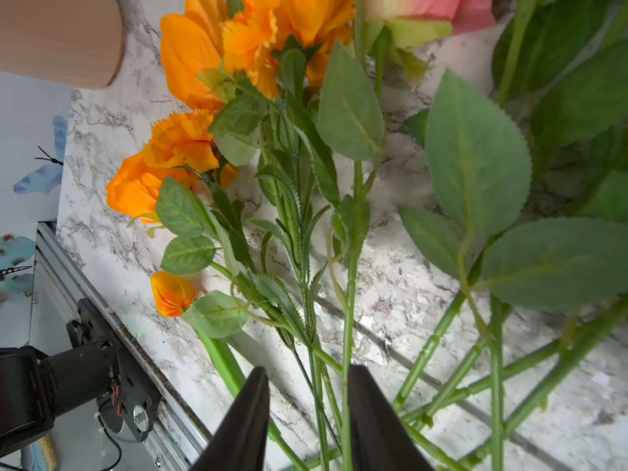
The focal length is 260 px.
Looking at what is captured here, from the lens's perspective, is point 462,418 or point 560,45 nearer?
point 560,45

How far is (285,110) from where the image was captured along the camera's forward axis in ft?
0.435

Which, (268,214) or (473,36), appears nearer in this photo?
(473,36)

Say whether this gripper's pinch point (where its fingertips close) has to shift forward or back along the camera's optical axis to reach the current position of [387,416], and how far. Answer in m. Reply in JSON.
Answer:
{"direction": "back", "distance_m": 0.023}

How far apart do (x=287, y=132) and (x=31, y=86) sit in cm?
50.9

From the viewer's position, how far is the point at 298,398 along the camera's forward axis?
0.692ft

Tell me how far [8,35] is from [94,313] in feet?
0.985

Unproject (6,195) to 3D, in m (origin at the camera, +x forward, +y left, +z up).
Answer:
(0.408, 0.507, 0.061)

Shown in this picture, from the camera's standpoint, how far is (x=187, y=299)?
234 mm

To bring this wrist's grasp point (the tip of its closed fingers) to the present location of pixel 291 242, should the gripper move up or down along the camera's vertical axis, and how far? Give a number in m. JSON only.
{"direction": "up", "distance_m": 0.046}

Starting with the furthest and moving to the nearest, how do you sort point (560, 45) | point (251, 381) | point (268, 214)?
1. point (268, 214)
2. point (560, 45)
3. point (251, 381)

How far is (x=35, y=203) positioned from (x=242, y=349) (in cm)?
49.9

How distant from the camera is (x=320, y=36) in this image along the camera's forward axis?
4.89 inches

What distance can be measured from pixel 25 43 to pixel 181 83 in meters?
0.192

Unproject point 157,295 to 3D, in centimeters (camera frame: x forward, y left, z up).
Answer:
(22.9, 14.0, -5.0)

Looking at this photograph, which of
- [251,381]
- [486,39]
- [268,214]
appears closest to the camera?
[251,381]

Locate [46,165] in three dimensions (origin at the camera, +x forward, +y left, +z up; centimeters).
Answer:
(43.5, 46.6, 11.4)

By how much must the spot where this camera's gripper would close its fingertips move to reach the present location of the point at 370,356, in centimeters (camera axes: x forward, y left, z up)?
(8.5, -4.2, -2.6)

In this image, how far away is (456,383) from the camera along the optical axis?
0.461 feet

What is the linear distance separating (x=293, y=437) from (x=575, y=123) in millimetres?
251

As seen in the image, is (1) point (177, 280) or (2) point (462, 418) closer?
(2) point (462, 418)

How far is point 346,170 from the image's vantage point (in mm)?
181

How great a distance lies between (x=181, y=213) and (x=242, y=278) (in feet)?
0.237

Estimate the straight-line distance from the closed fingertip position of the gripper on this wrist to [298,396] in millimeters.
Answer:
135

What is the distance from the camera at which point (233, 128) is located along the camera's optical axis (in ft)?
0.564

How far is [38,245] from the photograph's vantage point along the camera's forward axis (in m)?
0.458

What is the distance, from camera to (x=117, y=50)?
291 mm
